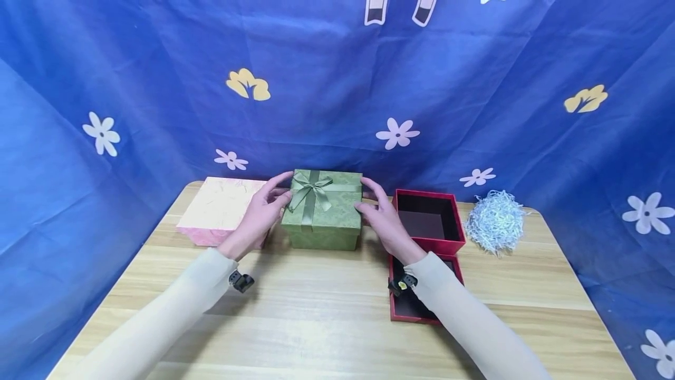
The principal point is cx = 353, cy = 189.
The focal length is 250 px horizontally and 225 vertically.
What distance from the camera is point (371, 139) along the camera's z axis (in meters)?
0.527

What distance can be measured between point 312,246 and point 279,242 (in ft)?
0.272

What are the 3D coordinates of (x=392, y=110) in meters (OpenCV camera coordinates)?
(0.075, -0.167, 0.473)

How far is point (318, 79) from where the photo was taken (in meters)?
0.416

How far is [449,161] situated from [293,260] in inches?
17.55

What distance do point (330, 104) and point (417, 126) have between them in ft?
0.578

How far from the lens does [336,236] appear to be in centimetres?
52.2

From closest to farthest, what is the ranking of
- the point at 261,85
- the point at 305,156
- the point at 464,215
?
the point at 261,85 < the point at 305,156 < the point at 464,215

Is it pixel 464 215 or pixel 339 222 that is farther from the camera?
pixel 464 215

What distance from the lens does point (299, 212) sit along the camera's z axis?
47.3 cm

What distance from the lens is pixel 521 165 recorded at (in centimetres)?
60.6

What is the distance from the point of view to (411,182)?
2.130 ft

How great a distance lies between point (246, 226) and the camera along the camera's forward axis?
41.2 cm

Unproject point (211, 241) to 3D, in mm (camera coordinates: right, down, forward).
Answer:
(-291, 119, 510)

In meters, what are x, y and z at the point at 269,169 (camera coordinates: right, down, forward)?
(-0.211, -0.055, 0.627)

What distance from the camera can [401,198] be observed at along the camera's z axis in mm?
627

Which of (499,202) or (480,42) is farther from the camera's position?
(499,202)

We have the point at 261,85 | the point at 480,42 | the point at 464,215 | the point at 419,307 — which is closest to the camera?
the point at 480,42

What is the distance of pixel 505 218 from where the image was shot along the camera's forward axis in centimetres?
58.7

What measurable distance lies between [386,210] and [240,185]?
0.335m

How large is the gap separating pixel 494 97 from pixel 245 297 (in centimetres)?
63.8

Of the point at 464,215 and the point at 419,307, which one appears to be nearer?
the point at 419,307

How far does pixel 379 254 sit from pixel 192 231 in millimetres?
401
